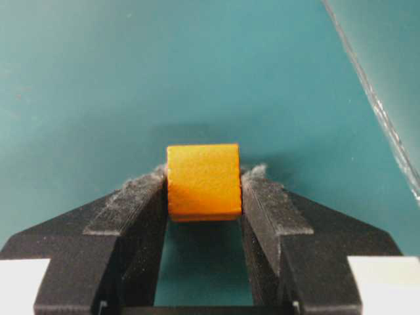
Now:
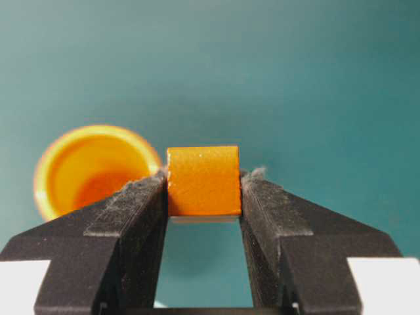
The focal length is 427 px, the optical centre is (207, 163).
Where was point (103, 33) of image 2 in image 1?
out of view
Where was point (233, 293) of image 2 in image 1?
out of view
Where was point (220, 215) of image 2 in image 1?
moved
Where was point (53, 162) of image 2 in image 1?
out of view
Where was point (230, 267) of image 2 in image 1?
out of view
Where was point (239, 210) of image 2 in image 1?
moved
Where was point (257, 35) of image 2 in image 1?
out of view
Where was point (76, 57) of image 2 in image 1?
out of view
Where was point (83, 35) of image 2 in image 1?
out of view
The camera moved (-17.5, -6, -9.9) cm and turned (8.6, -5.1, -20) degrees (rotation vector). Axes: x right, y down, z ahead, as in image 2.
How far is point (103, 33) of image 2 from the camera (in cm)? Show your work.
Same point in image 1: out of view, so can't triangulate
Depth by eye ≈ 30.7 cm
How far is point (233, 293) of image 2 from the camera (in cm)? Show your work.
Same point in image 1: out of view, so can't triangulate
Depth by eye ≈ 25.4 cm
